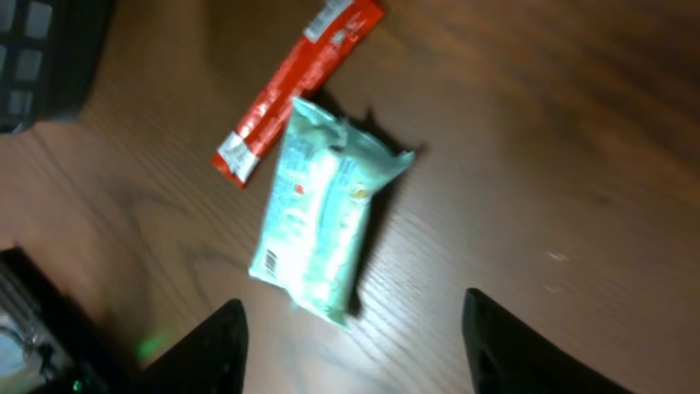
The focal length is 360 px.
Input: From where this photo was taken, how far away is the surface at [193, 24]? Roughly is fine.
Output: 10 inches
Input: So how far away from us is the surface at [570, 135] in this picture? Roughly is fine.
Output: 7 inches
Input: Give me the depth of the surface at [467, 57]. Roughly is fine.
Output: 7 inches
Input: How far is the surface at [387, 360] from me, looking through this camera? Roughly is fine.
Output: 9 inches
